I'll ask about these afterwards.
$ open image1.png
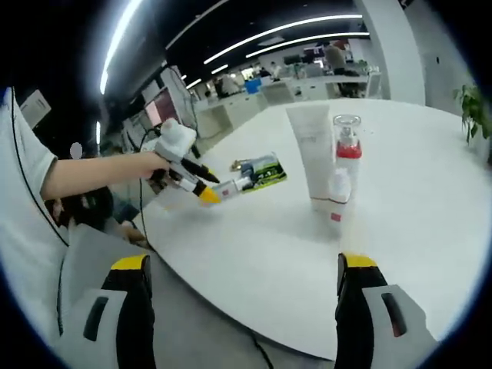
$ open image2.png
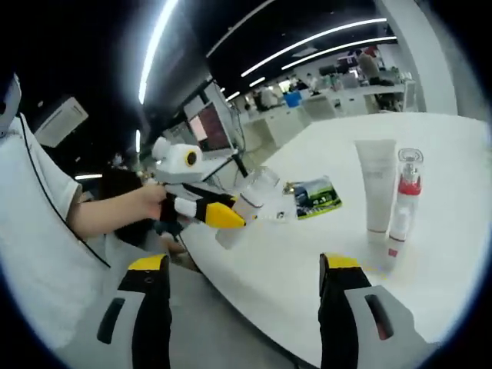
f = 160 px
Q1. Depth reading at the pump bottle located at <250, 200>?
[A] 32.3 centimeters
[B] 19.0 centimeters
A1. B

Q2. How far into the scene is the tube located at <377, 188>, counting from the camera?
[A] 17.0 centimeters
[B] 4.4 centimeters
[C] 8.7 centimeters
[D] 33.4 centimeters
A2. A

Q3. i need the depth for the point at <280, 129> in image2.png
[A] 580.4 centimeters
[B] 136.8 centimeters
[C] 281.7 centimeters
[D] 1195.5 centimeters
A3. C

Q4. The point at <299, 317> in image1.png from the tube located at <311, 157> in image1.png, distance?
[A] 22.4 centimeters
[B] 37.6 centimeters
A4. A

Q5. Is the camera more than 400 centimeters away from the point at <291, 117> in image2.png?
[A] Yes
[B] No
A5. B

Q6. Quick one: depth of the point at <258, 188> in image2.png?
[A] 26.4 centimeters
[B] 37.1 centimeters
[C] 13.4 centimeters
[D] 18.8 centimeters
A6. D

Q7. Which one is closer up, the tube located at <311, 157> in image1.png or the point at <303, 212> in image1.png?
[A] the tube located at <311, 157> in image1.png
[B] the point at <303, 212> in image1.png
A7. A

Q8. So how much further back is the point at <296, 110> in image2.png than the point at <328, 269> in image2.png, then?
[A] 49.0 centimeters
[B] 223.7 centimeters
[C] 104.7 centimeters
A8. B

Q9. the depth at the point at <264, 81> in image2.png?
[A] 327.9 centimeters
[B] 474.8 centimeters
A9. B

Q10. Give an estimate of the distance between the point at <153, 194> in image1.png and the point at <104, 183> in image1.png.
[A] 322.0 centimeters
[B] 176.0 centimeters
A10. B

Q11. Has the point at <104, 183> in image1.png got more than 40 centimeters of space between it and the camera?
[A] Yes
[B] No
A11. B

